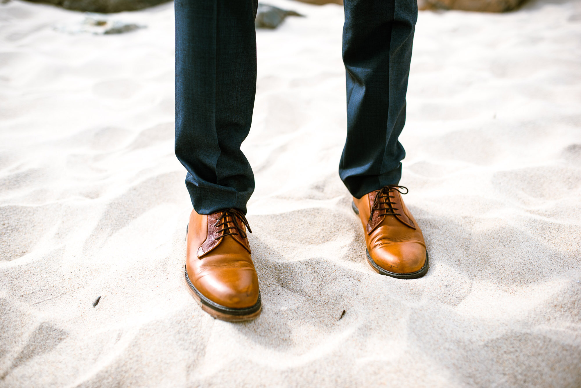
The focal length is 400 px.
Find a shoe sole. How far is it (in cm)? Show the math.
Pixel: (387, 272)
Endpoints: (351, 207), (416, 278)
Apparent size = √((416 - 351)² + (278 - 207)²) = 96 px
Physical size ≈ 16.4 cm
Depth = focal length × physical size / apparent size = 400 × 16.4 / 96 = 68.3 cm
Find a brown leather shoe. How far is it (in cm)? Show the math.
Pixel: (221, 265)
Endpoints: (209, 214), (235, 321)
Apparent size = √((235 - 209)² + (321 - 214)²) = 110 px
Physical size ≈ 17.2 cm
Depth = focal length × physical size / apparent size = 400 × 17.2 / 110 = 62.5 cm
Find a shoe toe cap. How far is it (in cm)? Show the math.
Pixel: (230, 287)
Endpoints: (195, 285), (258, 289)
Apparent size = √((258 - 195)² + (289 - 285)²) = 63 px
Physical size ≈ 9.3 cm
Depth = focal length × physical size / apparent size = 400 × 9.3 / 63 = 59.0 cm
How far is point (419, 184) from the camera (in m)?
0.934
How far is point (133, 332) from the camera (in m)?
0.581
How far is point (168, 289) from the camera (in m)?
0.651
